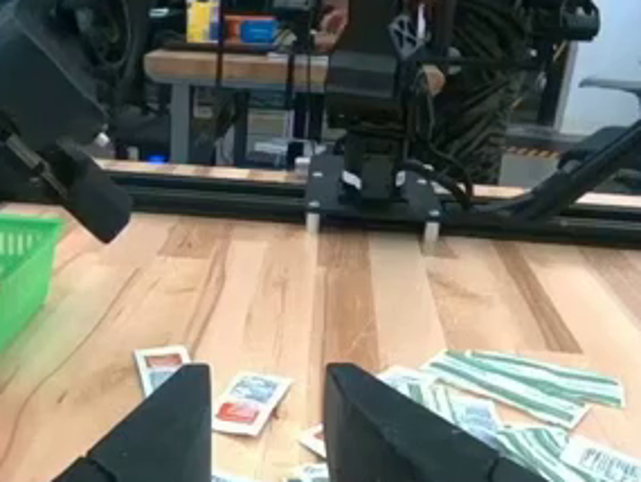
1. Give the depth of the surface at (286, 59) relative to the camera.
183.8 centimetres.
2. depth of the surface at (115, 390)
39.6 centimetres.
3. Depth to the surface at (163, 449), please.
7.4 centimetres.
